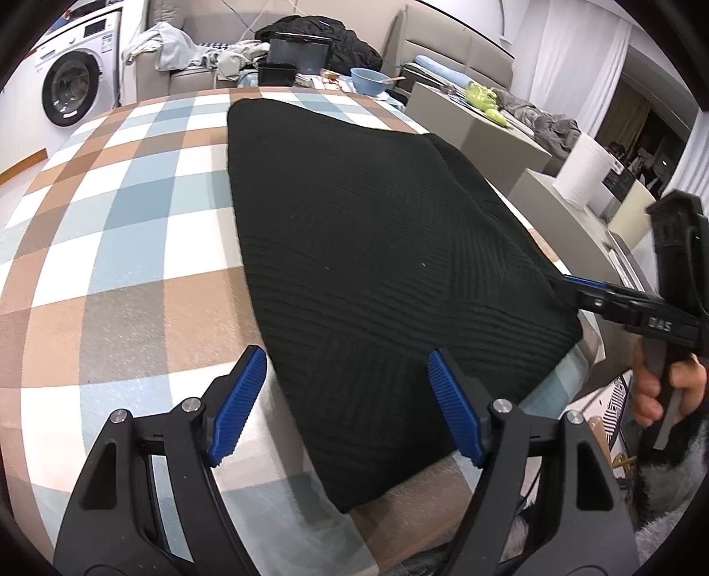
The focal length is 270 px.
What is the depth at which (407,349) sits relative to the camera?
0.480ft

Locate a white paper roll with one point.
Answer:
(582, 172)

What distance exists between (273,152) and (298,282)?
0.426 feet

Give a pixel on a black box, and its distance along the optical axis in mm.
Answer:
(276, 72), 771 mm

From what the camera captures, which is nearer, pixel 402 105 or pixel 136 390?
pixel 136 390

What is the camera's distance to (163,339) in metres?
0.13

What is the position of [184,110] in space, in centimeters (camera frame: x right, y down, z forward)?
(-27.5, -28.9, 33.9)

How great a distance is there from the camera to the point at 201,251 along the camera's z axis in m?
0.18

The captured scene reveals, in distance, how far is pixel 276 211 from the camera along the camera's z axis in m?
0.18

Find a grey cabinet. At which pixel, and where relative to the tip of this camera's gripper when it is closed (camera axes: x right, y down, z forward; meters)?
[483,128], offset (0.394, -0.467, 0.485)

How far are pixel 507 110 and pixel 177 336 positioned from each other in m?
2.96

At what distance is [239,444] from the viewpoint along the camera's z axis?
0.361ft

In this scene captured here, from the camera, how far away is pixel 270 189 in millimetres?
194

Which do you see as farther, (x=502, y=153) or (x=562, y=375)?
(x=502, y=153)

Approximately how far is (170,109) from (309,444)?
537 millimetres

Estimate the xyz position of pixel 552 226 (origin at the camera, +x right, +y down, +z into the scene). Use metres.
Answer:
(0.336, -0.087, 0.341)

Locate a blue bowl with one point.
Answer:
[370,79]

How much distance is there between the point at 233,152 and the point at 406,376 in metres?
0.22

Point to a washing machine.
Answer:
(71, 88)

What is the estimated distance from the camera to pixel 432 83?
5.913 feet

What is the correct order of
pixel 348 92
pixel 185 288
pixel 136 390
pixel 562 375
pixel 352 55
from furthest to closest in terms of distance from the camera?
pixel 352 55 → pixel 348 92 → pixel 562 375 → pixel 185 288 → pixel 136 390

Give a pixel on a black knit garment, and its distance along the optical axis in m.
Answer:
(363, 247), 0.185 m

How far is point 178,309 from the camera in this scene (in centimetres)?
14.5
